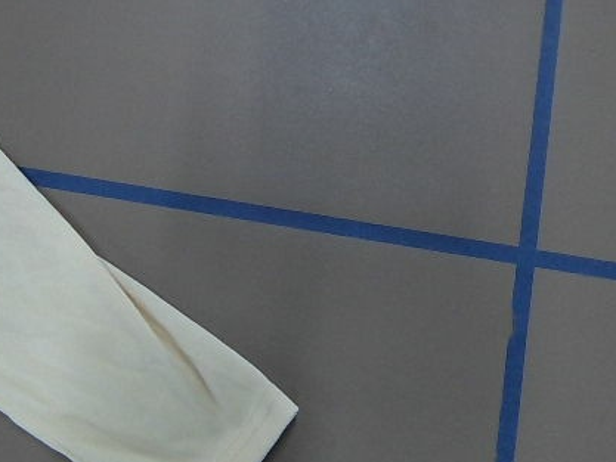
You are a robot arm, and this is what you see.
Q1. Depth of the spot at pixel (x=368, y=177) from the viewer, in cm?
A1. Around 39.8cm.

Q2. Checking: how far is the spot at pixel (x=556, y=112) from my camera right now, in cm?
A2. I'd say 40.7cm.

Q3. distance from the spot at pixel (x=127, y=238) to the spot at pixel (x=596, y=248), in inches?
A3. Close to 10.4in.

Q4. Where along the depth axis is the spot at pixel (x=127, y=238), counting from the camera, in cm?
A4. About 38.9cm from the camera.

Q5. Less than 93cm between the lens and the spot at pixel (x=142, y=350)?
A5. yes

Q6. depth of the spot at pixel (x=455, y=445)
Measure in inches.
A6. It's 14.7in away.

